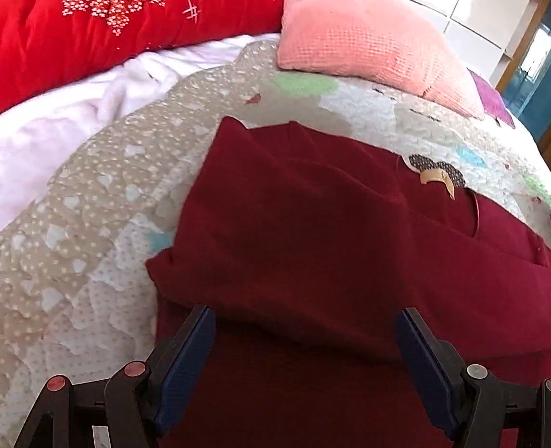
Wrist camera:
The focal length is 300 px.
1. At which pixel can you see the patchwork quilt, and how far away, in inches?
(68, 237), 6 in
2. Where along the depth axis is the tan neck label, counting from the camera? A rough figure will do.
I'd estimate 10 in.
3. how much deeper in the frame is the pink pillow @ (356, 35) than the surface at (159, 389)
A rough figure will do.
The pink pillow @ (356, 35) is 12 in farther back.
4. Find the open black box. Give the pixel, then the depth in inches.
I can't tell, because I don't see any open black box.
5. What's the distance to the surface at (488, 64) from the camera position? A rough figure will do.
The depth is 54 in.
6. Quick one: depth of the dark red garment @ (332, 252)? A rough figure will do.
Around 6 in.
